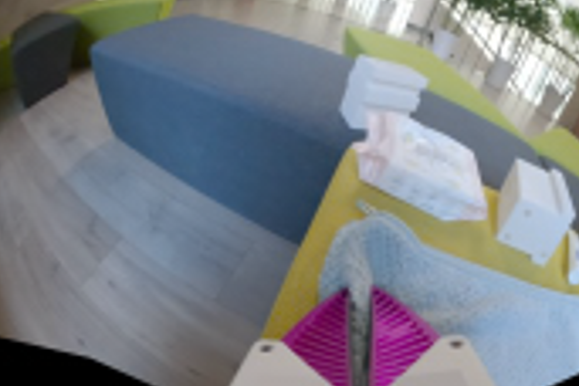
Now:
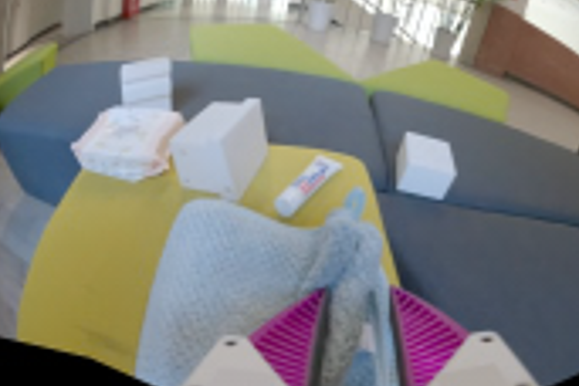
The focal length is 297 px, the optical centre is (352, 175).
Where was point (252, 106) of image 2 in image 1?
[562, 180]
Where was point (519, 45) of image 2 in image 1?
out of view
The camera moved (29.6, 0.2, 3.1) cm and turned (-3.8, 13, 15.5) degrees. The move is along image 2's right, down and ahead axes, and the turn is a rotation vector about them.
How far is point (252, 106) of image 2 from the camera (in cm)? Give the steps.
Same point in image 1: (562, 180)
Lens distortion: too large to triangulate
Estimated depth: about 32.2 cm
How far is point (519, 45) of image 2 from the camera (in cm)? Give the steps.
Same point in image 1: out of view, so can't triangulate
Estimated depth: about 406.5 cm
